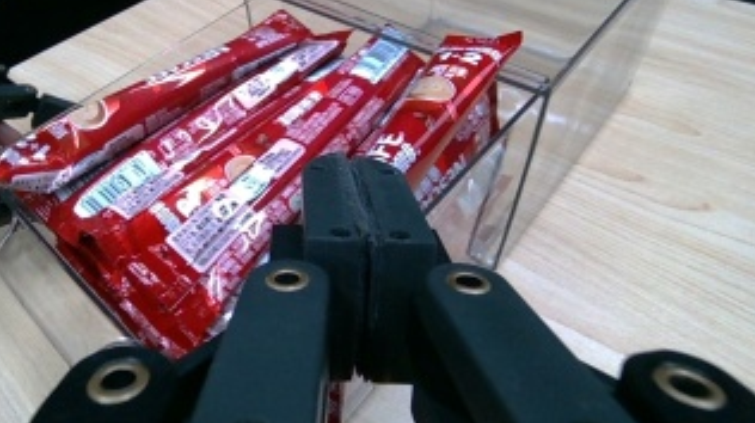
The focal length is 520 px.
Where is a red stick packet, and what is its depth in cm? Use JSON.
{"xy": [89, 135], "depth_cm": 18.6}
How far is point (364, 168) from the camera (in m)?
0.116
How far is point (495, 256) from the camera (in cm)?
25.2
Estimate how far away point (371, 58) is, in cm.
20.6
